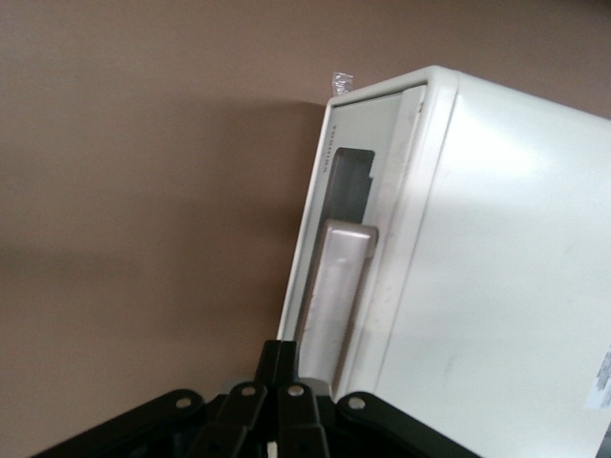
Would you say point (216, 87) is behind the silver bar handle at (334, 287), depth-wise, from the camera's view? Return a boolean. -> True
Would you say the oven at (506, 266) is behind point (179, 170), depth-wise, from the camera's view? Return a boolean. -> False
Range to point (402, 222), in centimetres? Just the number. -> 18.2
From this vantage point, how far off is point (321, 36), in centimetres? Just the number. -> 34.1
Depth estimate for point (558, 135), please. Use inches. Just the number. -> 7.4
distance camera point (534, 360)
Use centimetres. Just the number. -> 21.9
